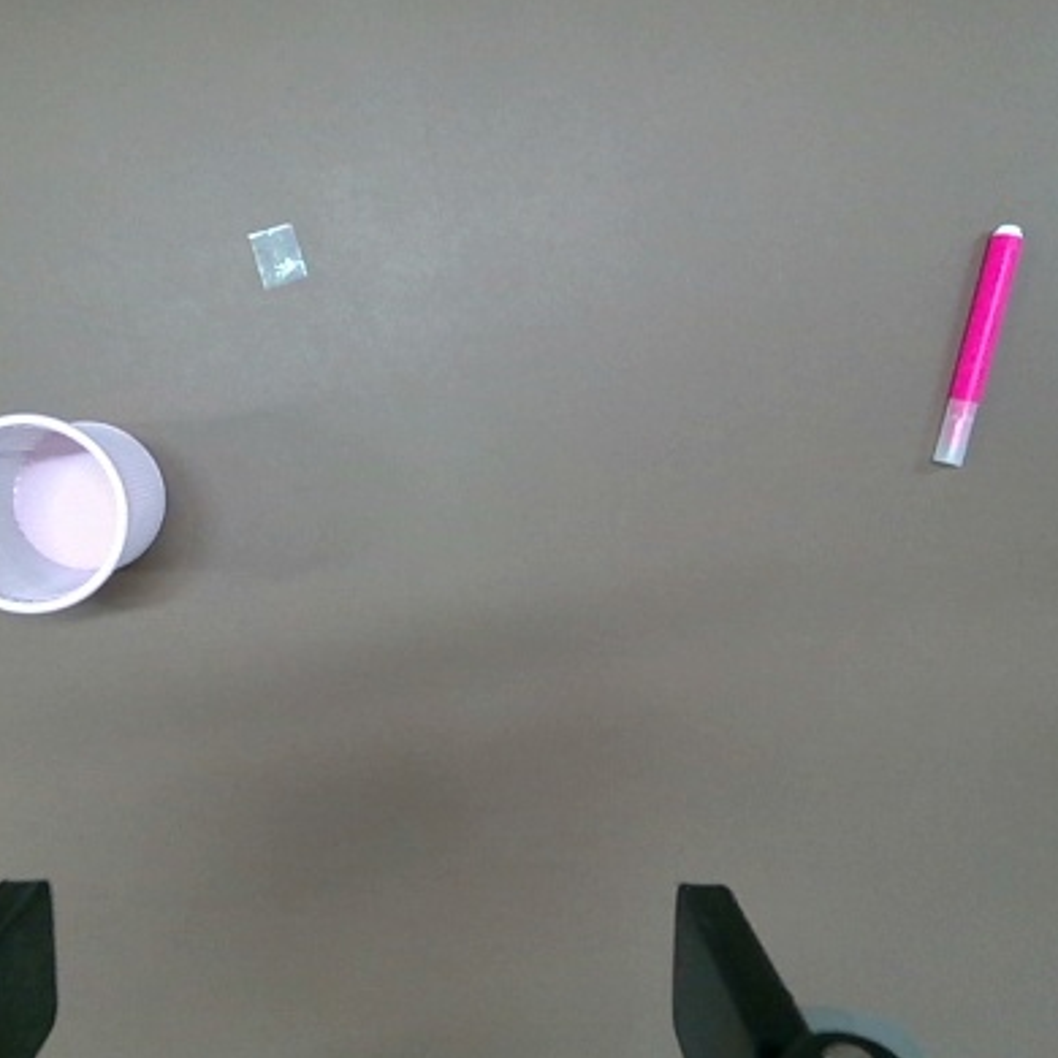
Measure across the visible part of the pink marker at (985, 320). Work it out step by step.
True size: about 13.0 cm
Endpoints: (949, 465), (1009, 226)
Size in the image = sqrt((1009 - 949)^2 + (465 - 226)^2) = 246 px
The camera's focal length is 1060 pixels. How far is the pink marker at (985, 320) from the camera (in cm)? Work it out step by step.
Distance from the camera = focal length * true size / size in the image = 1060 * 13.0 / 246 = 56.0 cm
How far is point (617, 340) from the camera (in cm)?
56.2
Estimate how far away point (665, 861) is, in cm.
59.5
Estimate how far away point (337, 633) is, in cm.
57.5
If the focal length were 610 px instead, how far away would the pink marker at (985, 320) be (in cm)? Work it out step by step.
Distance from the camera = focal length * true size / size in the image = 610 * 13.0 / 246 = 32.2 cm
